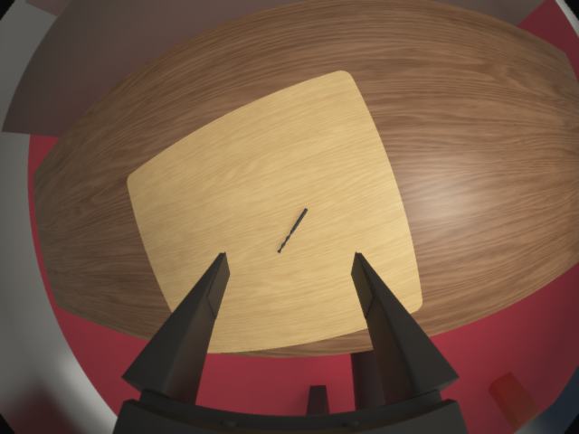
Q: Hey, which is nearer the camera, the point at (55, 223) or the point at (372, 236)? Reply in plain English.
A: Of the point at (55, 223) and the point at (372, 236), nearest the camera position is the point at (372, 236).
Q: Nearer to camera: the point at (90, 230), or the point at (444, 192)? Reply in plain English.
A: In the comparison between the point at (90, 230) and the point at (444, 192), the closer to the camera is the point at (444, 192).
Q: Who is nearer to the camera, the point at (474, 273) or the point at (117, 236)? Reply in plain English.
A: Checking the point at (474, 273) against the point at (117, 236), the one with less depth is the point at (474, 273).
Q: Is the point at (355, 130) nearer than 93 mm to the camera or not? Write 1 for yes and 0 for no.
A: 0
